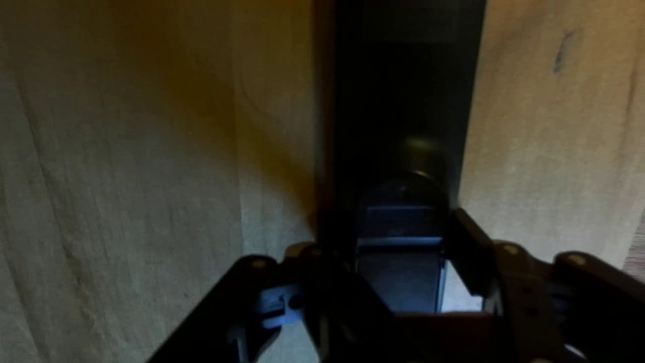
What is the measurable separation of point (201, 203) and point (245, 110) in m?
0.05

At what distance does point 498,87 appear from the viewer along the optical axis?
0.14 meters

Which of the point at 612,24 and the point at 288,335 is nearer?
the point at 612,24

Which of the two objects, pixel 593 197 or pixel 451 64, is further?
pixel 593 197

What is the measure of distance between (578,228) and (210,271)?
0.17m

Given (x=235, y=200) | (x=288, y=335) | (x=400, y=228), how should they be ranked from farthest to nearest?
(x=288, y=335), (x=235, y=200), (x=400, y=228)

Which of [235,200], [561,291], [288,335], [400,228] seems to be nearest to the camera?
[561,291]

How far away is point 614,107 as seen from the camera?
0.14m

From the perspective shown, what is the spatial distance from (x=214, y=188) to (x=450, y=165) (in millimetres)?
100

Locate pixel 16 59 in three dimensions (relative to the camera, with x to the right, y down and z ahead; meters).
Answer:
(-0.122, -0.049, 0.146)

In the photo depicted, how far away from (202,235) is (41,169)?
0.246 feet

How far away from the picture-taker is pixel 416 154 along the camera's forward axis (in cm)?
13.4

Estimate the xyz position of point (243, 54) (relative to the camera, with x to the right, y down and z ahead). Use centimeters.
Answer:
(-3.2, -5.0, 14.3)

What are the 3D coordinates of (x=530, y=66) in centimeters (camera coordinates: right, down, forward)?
(7.8, -4.4, 14.0)

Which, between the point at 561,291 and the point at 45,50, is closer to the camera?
the point at 561,291

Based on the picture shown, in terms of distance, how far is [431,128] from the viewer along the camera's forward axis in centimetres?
13.4

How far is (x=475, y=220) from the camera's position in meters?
0.16

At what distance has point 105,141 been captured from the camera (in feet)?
0.52

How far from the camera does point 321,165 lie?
15.9cm

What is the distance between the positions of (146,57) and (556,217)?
0.18 metres

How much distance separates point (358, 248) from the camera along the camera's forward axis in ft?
0.48

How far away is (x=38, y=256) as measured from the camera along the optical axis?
0.18 meters

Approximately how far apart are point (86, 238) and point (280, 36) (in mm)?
131
